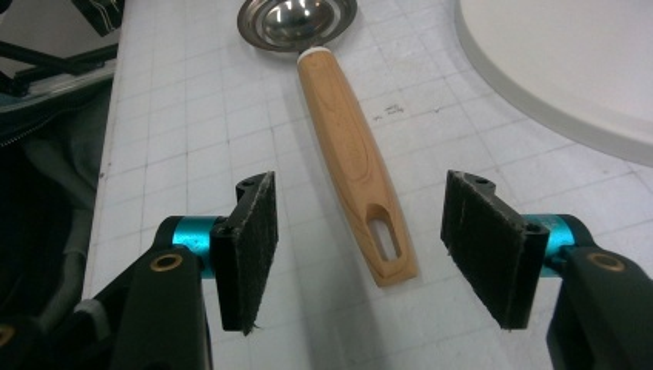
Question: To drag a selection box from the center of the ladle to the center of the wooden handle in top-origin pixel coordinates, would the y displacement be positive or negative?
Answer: positive

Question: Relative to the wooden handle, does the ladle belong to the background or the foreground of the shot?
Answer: the background

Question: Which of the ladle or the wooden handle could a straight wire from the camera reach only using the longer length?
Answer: the ladle

